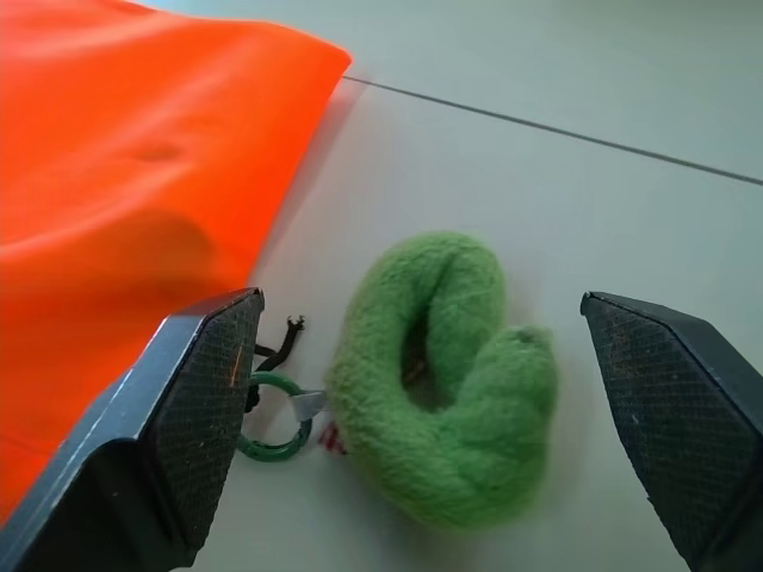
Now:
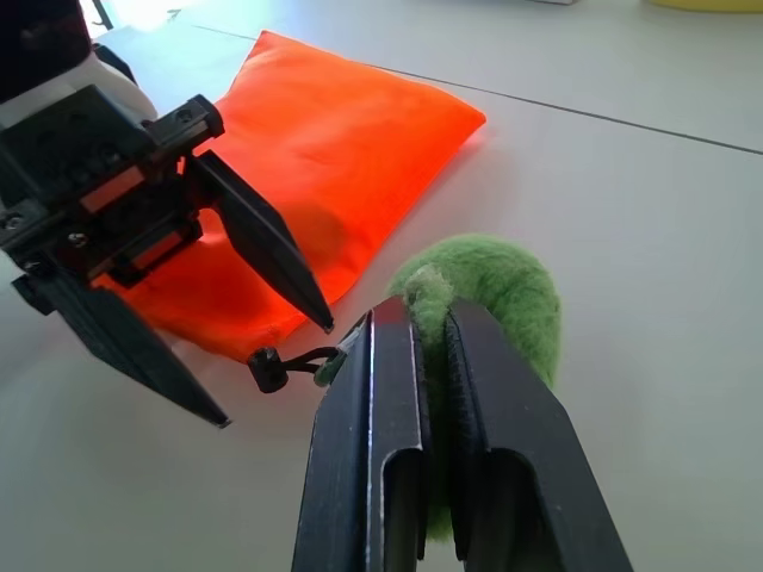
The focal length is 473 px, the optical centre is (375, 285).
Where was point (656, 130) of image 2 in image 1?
[594, 138]
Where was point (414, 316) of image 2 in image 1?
on the gripper
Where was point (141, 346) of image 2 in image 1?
moved
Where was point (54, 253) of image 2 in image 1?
out of view
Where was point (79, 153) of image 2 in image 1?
out of view
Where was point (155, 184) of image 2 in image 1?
out of view
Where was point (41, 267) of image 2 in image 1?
out of view
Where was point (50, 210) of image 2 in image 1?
out of view
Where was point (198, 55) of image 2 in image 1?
out of view
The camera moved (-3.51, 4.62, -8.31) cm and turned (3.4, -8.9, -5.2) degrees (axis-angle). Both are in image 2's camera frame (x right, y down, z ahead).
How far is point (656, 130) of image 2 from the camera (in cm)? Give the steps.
Same point in image 1: (594, 138)
Lens distortion: small
With the camera's turn undone = (594, 138) rotated by (-3.4, 8.9, 5.2) degrees = (699, 182)
Parallax in y = 182 − 130 = 52 px
Pixels from centre = 182 − 285 = -103 px
Depth = (focal length × move down − pixels from centre × move ahead) / parallax = (473 × 4.62 − (-103) × (-8.31)) / 52 = (2185.26 − 855.93) / 52 = 1329.33 / 52 = 25.6 cm
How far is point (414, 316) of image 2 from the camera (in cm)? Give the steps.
Same point in image 1: it moves with the camera, so can't triangulate
Depth ≈ 8.4 cm
